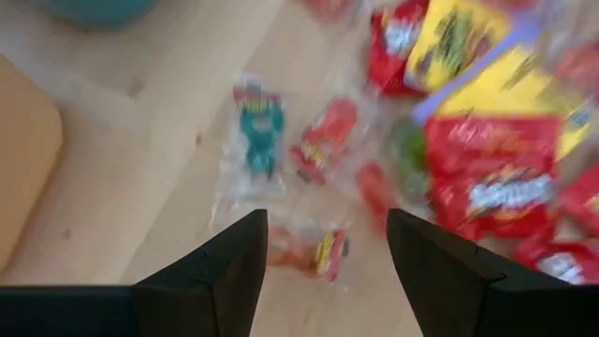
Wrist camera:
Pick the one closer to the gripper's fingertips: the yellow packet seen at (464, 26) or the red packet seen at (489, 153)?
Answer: The red packet
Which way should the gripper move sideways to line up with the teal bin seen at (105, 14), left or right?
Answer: Left
